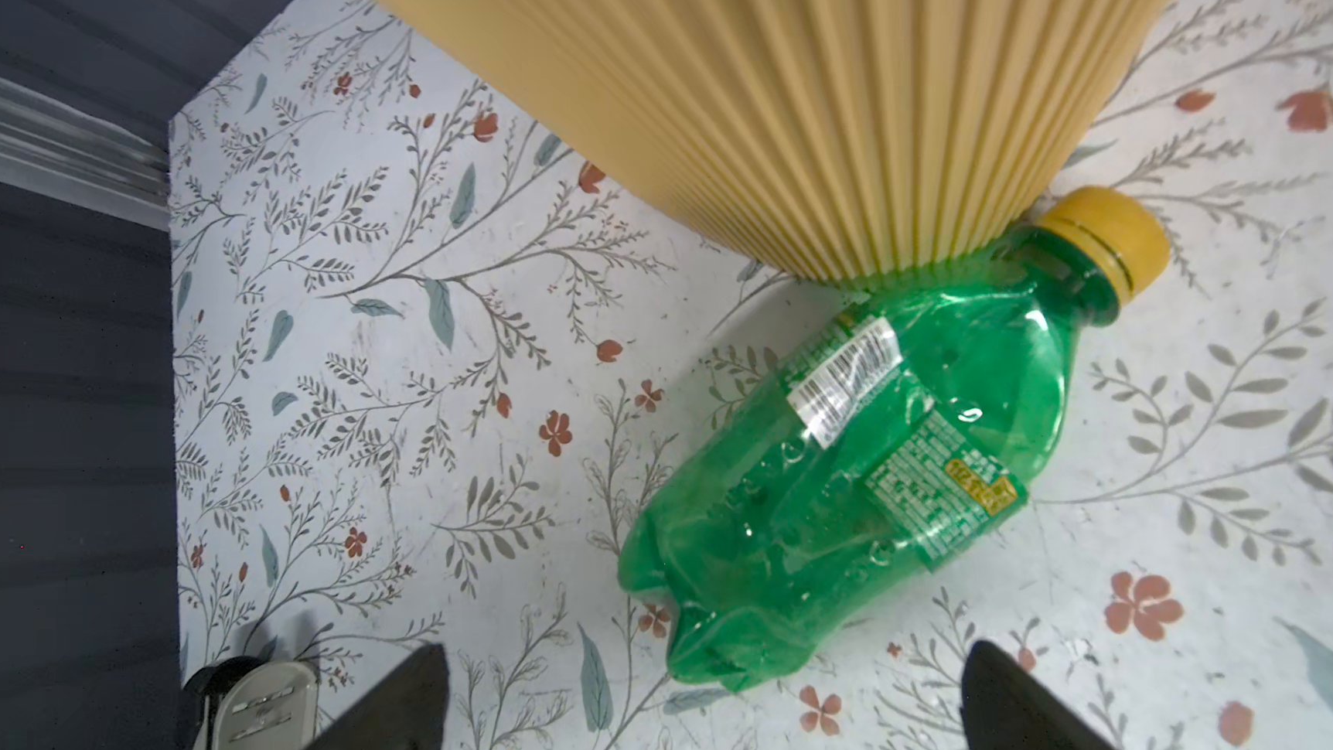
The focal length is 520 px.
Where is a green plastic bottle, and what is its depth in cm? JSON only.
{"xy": [879, 455], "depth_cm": 14.0}
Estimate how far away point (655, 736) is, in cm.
18.5
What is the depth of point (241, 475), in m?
0.30
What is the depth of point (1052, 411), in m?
0.13
